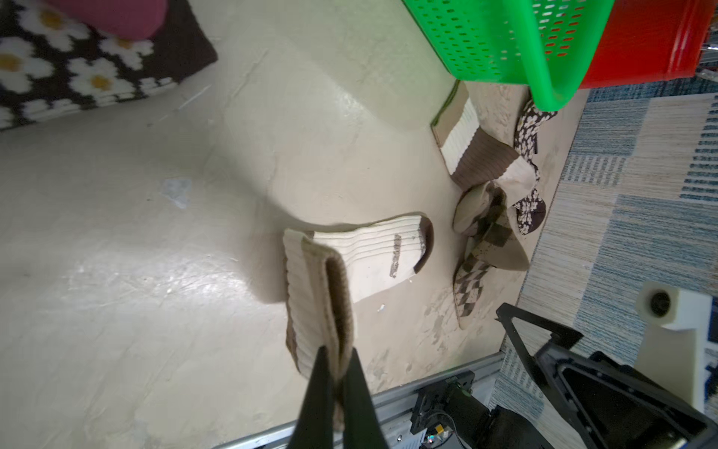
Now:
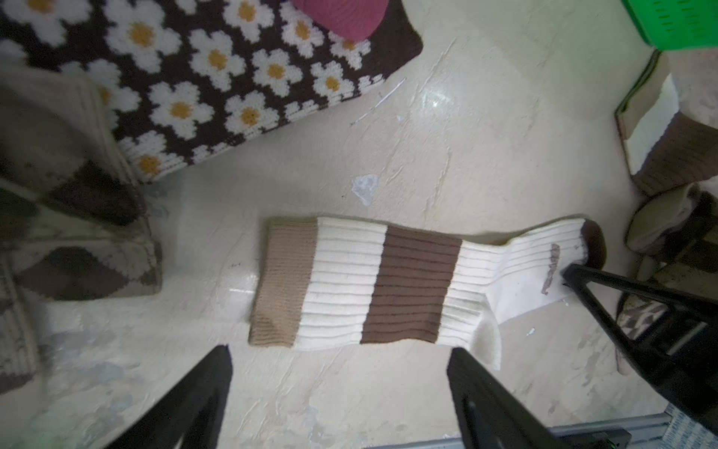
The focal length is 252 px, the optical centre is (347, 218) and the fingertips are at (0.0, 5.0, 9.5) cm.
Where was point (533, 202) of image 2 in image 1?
[369, 199]
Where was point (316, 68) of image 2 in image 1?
[78, 63]
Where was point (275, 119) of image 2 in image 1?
[6, 118]
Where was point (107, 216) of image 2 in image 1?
out of view
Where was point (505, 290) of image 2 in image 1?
[357, 273]
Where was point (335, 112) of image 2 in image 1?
[121, 112]
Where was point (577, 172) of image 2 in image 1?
[406, 173]
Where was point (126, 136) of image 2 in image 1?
out of view
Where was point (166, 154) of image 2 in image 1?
out of view
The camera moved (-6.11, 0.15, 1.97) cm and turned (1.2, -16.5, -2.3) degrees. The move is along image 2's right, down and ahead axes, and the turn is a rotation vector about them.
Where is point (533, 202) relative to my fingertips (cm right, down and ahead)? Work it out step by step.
In image 1: (369, 199)
Lens distortion: small
With the camera's turn undone = (369, 199) rotated by (-1.2, 16.5, 2.3) degrees = (447, 206)
Shift in x = 447 − 533 = -86 px
Pixels from centre = 447 − 347 = 100 px
Depth = (focal length × move right − pixels from centre × move ahead) / shift = (252 × (-6.11) − 100 × 1.97) / (-86) = (-1539.72 − 197) / (-86) = -1736.72 / (-86) = 20.2 cm
Right of the camera ≈ 15.1 cm
Down from the camera ≈ -1.2 cm
From the fingertips = (right, down, depth) − fingertips = (15.1, -1.2, 20.2) − (0.0, 5.0, 9.5) = (15.1, -6.2, 10.7) cm
Between the fingers? no
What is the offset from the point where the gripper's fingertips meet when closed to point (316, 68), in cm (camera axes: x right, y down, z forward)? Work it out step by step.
In image 1: (78, 63)
Lens distortion: small
With the camera's turn undone = (78, 63) rotated by (-1.2, 16.5, 2.3) degrees = (206, 94)
Shift in x = 206 − 316 = -110 px
Pixels from centre = 206 − 347 = -141 px
Depth = (focal length × move right − pixels from centre × move ahead) / shift = (252 × (-6.11) − (-141) × 1.97) / (-110) = (-1539.72 − (-277.77)) / (-110) = -1261.95 / (-110) = 11.5 cm
Right of the camera ≈ -1.4 cm
Down from the camera ≈ -6.4 cm
From the fingertips = (right, down, depth) − fingertips = (-1.4, -6.4, 11.5) − (0.0, 5.0, 9.5) = (-1.4, -11.4, 2.0) cm
Between the fingers? no
